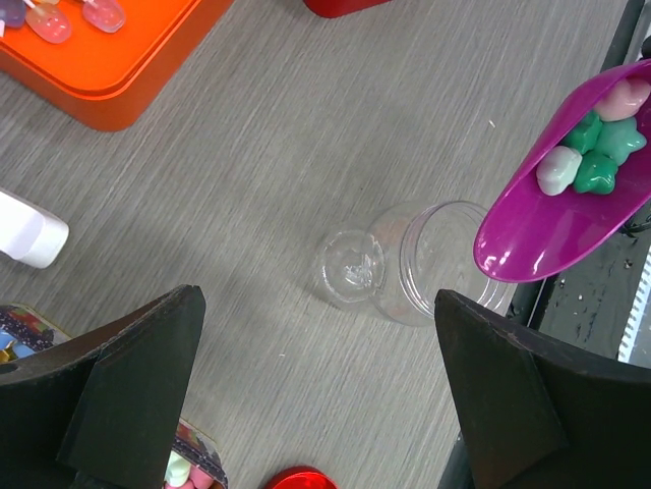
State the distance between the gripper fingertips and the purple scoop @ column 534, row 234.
11.3cm

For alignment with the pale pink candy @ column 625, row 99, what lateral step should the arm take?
right 13.9cm

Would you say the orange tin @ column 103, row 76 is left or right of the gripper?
left

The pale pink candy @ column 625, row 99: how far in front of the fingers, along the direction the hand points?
8.3cm

